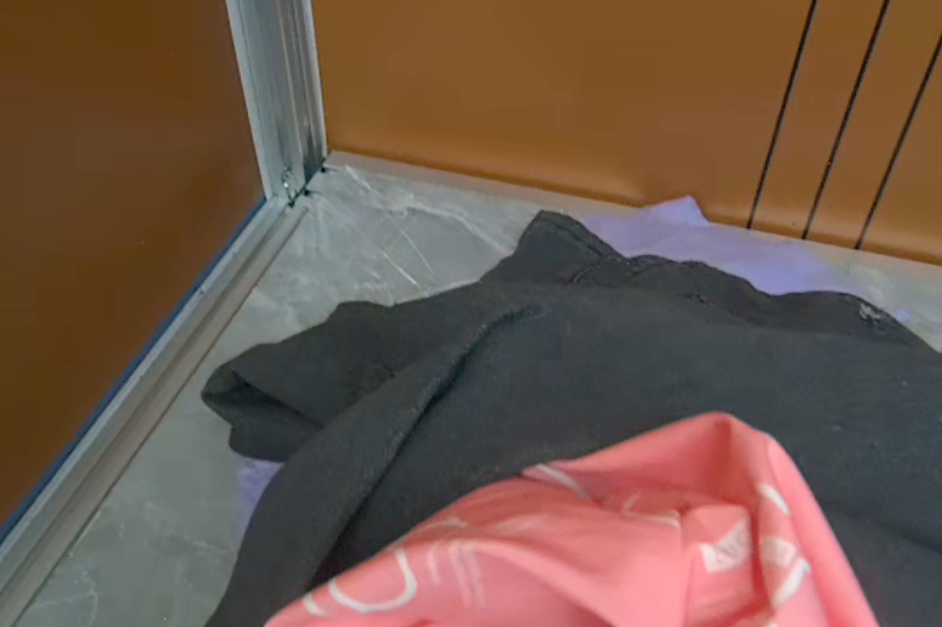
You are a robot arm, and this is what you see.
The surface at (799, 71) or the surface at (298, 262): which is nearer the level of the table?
The surface at (298, 262) is lower.
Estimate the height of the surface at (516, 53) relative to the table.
It's 0.075 m up.
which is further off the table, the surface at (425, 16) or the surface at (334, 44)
It's the surface at (425, 16).
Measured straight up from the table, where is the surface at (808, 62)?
Its height is 0.095 m.
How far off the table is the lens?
It's 0.317 m up.
